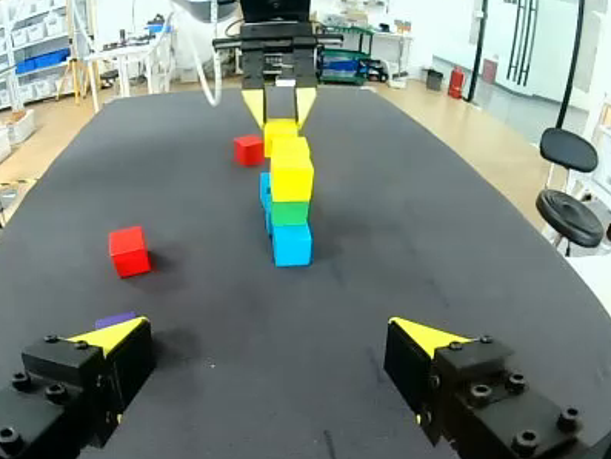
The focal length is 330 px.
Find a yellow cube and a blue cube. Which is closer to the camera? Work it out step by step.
Yellow cube: at (293, 173), depth: about 24.4 cm
Blue cube: at (290, 239), depth: about 27.0 cm
Comparison: 24.4 < 27.0
Closer to the camera: yellow cube
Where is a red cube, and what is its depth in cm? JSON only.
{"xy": [128, 251], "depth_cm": 24.6}
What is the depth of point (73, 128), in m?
2.630
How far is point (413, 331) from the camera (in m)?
0.092
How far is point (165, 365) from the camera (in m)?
0.196
